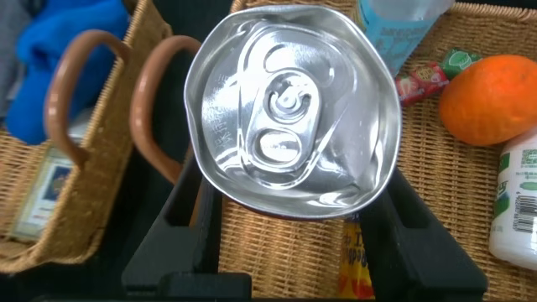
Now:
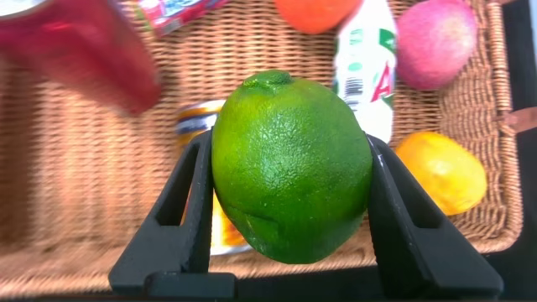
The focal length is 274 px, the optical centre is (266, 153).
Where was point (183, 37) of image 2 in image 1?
hidden
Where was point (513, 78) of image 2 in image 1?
out of view
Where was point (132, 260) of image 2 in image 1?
on the gripper
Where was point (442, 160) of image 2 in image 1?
out of view
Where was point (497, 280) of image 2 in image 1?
on the gripper
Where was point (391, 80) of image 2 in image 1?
out of view
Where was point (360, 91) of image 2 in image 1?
[535, 211]
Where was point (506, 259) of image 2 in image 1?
out of view
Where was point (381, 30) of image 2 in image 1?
out of view
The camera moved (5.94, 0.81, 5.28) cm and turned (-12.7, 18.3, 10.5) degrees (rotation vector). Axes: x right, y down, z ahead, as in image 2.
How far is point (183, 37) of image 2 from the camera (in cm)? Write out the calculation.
Same point in image 1: hidden, so can't triangulate
Depth ≈ 23.5 cm
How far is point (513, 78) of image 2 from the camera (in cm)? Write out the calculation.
Same point in image 1: out of view, so can't triangulate
Depth ≈ 27.0 cm
